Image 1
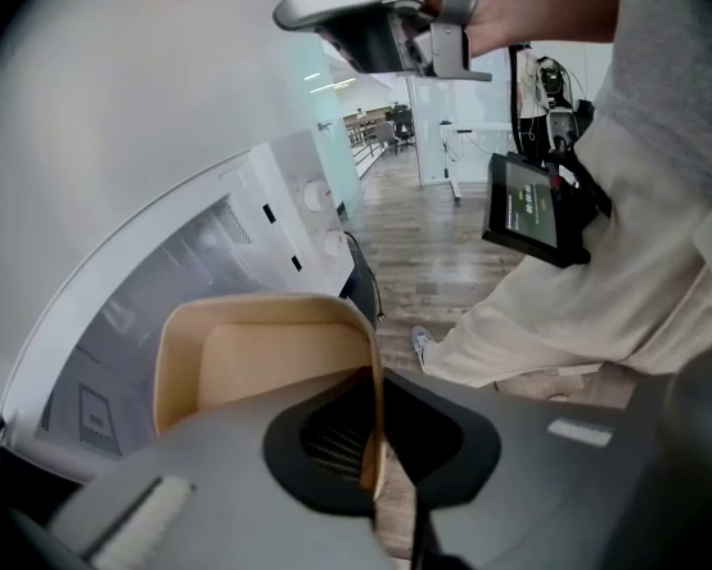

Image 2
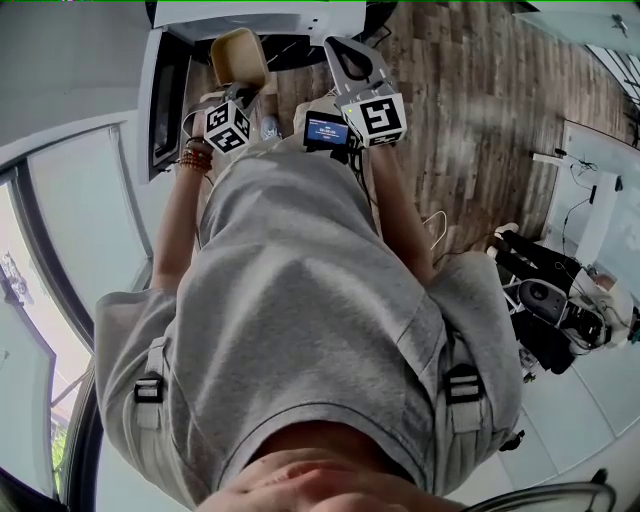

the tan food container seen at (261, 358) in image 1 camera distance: 0.14m.
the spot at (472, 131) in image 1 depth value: 1.55m.
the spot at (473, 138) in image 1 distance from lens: 1.59m.
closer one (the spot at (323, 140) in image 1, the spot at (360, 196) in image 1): The spot at (323, 140) in image 1.
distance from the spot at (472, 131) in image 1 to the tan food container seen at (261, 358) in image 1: 2.61m.
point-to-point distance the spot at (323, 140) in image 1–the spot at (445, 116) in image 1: 1.39m.
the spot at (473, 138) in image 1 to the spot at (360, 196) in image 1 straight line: 1.57m.
